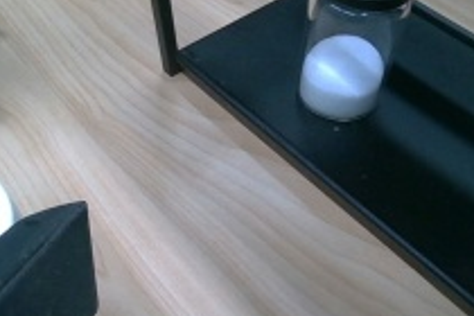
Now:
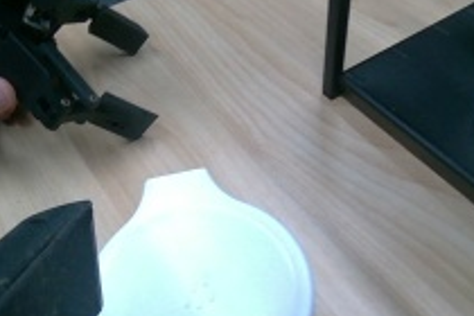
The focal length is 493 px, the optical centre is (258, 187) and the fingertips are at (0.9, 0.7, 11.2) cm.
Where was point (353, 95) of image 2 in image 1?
[188, 71]
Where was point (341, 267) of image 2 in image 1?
[164, 230]
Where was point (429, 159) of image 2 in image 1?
[252, 127]
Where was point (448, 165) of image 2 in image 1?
[266, 132]
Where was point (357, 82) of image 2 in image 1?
[191, 59]
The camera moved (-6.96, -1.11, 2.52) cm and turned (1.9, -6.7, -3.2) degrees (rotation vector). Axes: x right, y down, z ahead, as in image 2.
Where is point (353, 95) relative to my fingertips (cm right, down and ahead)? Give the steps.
Same point in image 1: (188, 71)
Lens distortion: small
With the camera's turn undone = (188, 71) rotated by (-1.9, 6.7, 3.2) degrees = (252, 87)
Parallax in x = 252 − 353 = -101 px
Pixels from centre = 252 − 258 = -6 px
Depth = (focal length × move right − pixels from centre × move ahead) / parallax = (493 × (-6.96) − (-6) × 2.52) / (-101) = (-3431.28 − (-15.12)) / (-101) = -3416.16 / (-101) = 33.8 cm
Right of the camera = (x − centre x) × depth / focal length = (353 − 258) × 33.8 / 493 = 6.5 cm
Down from the camera = (y − centre y) × depth / focal length = (95 − 187) × 33.8 / 493 = -6.3 cm
From the fingertips = (right, down, depth) − fingertips = (6.5, -6.3, 33.8) − (0.9, 0.7, 11.2) = (5.6, -7.0, 22.6) cm
Would closing now pinch that exact spot? no
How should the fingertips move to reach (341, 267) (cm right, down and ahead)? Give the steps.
Same point in image 1: (164, 230)
Lens distortion: small
With the camera's turn undone = (164, 230) rotated by (-1.9, 6.7, 3.2) degrees = (220, 242)
Parallax in x = 220 − 341 = -121 px
Pixels from centre = 220 − 258 = -38 px
Depth = (focal length × move right − pixels from centre × move ahead) / parallax = (493 × (-6.96) − (-38) × 2.52) / (-121) = (-3431.28 − (-95.76)) / (-121) = -3335.52 / (-121) = 27.6 cm
Right of the camera = (x − centre x) × depth / focal length = (341 − 258) × 27.6 / 493 = 4.6 cm
Down from the camera = (y − centre y) × depth / focal length = (267 − 187) × 27.6 / 493 = 4.5 cm
From the fingertips = (right, down, depth) − fingertips = (4.6, 4.5, 27.6) − (0.9, 0.7, 11.2) = (3.7, 3.8, 16.4) cm
Would closing now pinch that exact spot? no
